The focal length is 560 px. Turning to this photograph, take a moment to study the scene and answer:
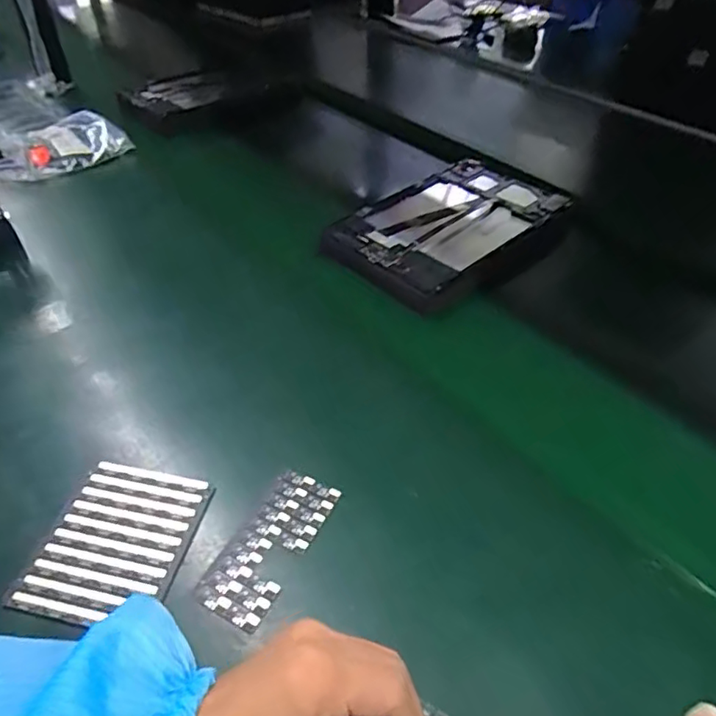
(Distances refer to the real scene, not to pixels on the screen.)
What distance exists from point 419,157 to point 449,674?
93.3 cm

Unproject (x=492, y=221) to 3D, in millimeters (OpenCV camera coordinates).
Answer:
(142, -145, 592)

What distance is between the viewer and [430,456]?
0.395m

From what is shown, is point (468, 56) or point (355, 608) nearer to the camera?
point (355, 608)

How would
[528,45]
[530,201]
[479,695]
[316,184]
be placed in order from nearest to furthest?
[479,695], [530,201], [316,184], [528,45]

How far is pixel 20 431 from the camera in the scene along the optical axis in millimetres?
426

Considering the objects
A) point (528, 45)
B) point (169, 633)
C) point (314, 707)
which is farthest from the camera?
point (528, 45)

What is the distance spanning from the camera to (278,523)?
0.352m

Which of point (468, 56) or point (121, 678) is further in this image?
point (468, 56)

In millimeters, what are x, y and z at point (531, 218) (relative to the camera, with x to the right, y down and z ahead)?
(184, -147, 589)

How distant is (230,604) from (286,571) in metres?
0.036

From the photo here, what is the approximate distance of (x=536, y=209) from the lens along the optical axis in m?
0.600

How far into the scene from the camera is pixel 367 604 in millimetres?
320

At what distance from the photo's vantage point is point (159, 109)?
0.854 meters

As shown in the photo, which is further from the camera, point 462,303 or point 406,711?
point 462,303

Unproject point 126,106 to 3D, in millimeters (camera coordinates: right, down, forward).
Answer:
(-346, -377, 834)

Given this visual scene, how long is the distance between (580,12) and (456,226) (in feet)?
3.350

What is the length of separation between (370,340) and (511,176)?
323mm

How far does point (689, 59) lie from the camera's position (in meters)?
0.790

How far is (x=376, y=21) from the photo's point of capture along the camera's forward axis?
1.251 meters

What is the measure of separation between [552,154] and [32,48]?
3.554 feet

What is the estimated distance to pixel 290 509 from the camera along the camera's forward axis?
0.358 metres

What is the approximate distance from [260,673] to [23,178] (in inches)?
27.02
